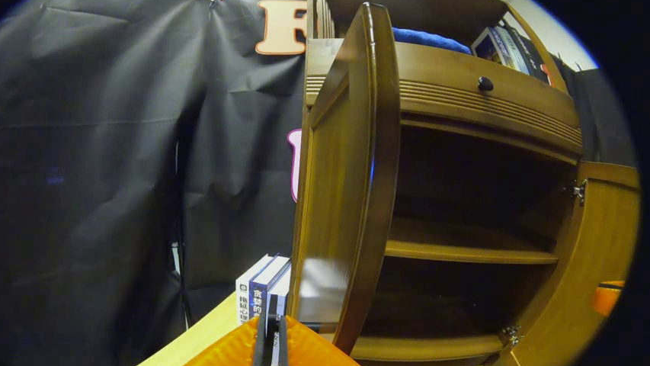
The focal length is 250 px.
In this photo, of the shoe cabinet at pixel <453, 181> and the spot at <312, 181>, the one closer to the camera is the spot at <312, 181>.
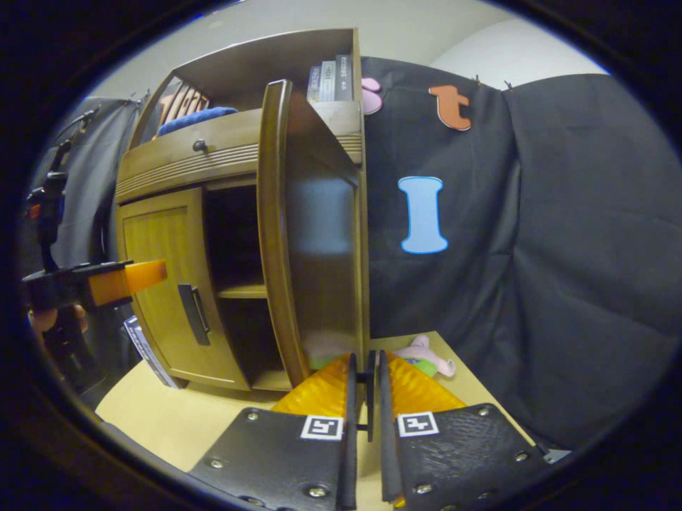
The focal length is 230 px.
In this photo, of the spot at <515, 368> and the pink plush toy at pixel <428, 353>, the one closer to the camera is the pink plush toy at pixel <428, 353>.
